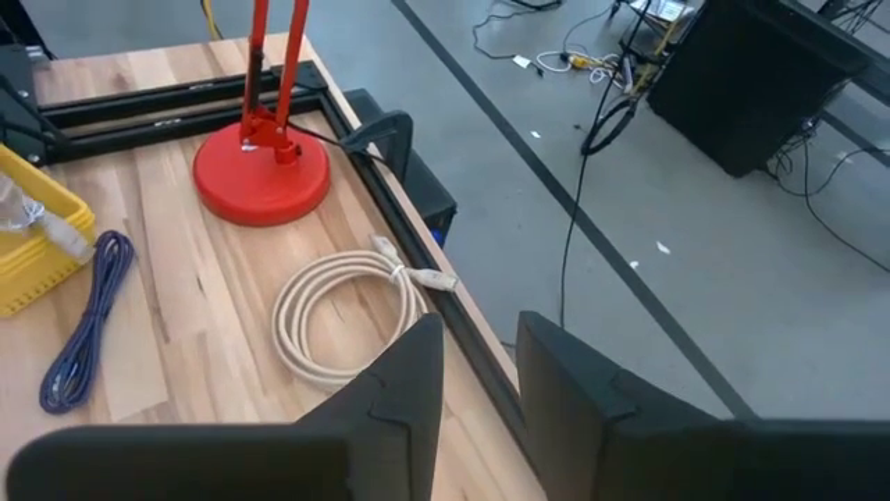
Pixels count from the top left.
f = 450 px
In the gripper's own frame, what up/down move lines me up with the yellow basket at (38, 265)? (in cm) Down 8.7 centimetres
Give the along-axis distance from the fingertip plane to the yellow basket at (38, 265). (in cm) 25.6 centimetres
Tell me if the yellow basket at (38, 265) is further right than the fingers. No
